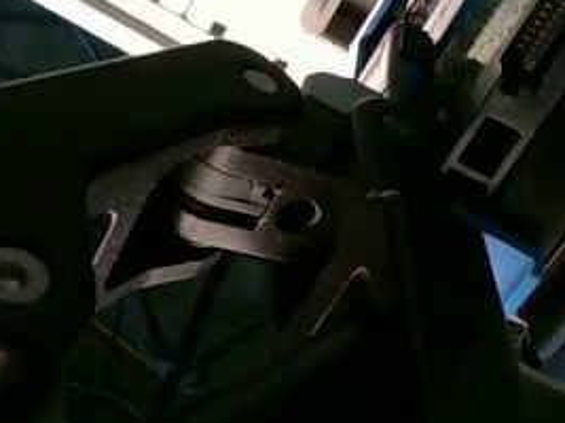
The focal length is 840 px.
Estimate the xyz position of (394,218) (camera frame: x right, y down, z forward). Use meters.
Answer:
(0.013, 0.001, 0.098)

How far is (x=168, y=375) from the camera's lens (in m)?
1.33

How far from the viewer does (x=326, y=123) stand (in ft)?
0.40

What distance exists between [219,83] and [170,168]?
1.4 cm

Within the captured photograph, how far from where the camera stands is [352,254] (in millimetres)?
102

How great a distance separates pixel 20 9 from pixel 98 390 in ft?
2.46

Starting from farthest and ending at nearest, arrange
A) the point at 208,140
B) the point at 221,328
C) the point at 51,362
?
the point at 221,328
the point at 208,140
the point at 51,362

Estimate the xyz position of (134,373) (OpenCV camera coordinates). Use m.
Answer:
(-0.278, 0.309, 1.674)

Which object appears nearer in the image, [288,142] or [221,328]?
[288,142]

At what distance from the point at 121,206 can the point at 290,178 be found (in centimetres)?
2.4

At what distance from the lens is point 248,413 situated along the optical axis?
0.08 metres

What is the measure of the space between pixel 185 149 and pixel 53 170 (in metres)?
0.02

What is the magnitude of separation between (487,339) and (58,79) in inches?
2.19

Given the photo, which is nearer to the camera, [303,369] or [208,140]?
[303,369]

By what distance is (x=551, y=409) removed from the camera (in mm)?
87

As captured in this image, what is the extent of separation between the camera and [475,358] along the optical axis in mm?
83

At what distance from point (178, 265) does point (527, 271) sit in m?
0.05

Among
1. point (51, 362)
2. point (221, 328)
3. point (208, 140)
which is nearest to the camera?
point (51, 362)

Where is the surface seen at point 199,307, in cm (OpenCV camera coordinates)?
(-12.7, 15.2, 137.0)

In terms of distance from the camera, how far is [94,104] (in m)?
0.10

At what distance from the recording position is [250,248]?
0.373ft

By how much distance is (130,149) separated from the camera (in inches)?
3.69
